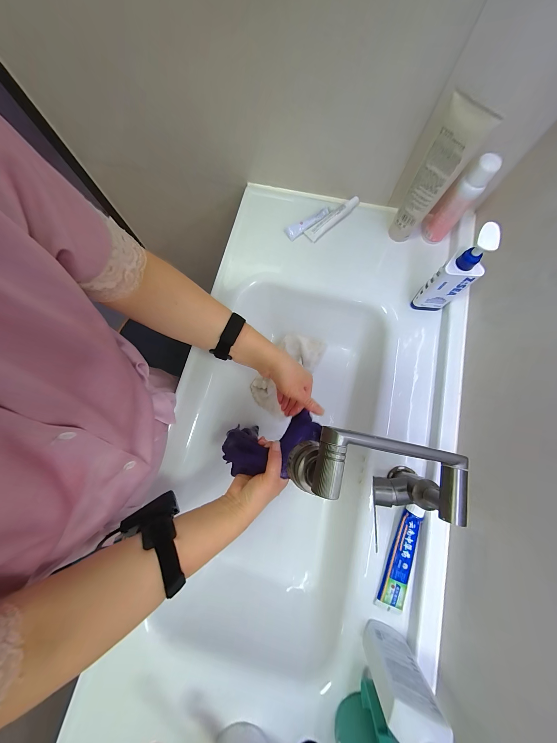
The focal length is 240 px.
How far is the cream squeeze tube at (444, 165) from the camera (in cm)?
42.7
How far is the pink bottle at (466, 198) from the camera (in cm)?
45.7
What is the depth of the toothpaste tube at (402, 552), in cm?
38.7
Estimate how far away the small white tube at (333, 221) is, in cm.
53.1
